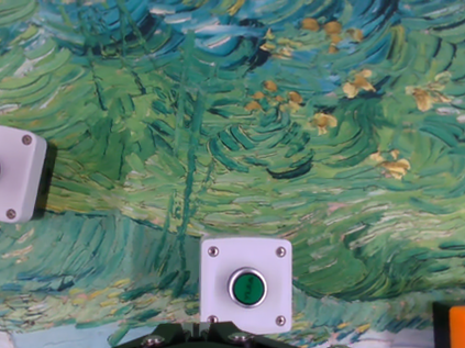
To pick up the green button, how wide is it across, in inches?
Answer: 0.9
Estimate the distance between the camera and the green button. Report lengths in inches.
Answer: 14.6
